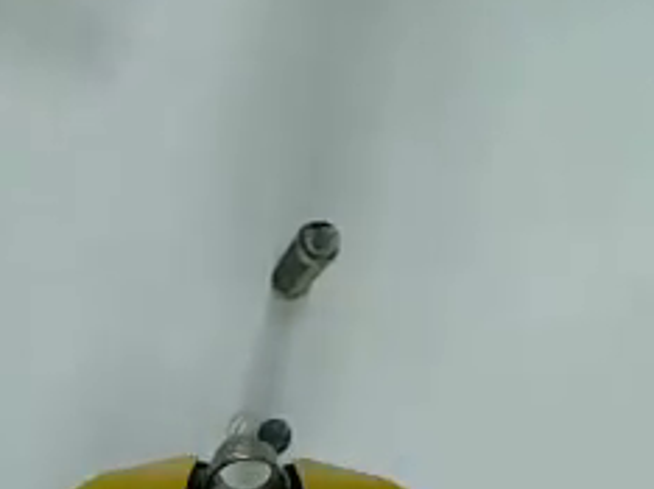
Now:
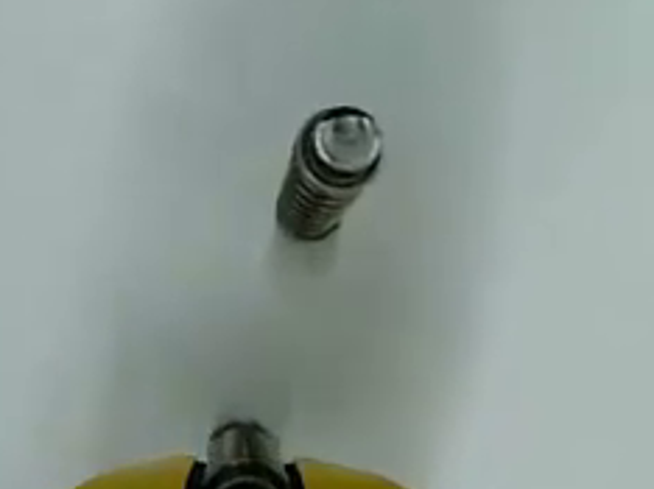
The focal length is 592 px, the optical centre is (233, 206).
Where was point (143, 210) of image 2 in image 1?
[186, 282]
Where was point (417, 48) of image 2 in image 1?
[361, 176]
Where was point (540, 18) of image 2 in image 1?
[446, 150]
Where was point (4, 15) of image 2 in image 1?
[81, 144]
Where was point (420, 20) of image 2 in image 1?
[363, 157]
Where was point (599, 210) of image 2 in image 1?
[485, 279]
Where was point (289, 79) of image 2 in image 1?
[278, 198]
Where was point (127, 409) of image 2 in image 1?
[178, 410]
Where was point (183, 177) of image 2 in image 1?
[211, 261]
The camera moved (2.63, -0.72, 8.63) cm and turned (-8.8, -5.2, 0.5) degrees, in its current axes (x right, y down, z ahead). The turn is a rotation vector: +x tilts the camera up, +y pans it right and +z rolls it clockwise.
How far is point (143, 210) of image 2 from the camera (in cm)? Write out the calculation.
In image 1: (186, 282)
Lens distortion: small
Without the rotation = (186, 282) rotated by (8.8, 5.2, -0.5) degrees = (240, 191)
Disparity in x = 240 - 143 = 97 px
Pixels from centre = 240 - 233 = 7 px
Depth = (focal length × move right - pixels from centre × move ahead) / disparity = (592 × 2.63 - 7 × 8.63) / 97 = (1556.96 - 60.41) / 97 = 1496.55 / 97 = 15.4 cm
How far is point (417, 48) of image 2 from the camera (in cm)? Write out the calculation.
In image 1: (361, 176)
Lens distortion: too large to triangulate
Estimated depth ≈ 16.3 cm
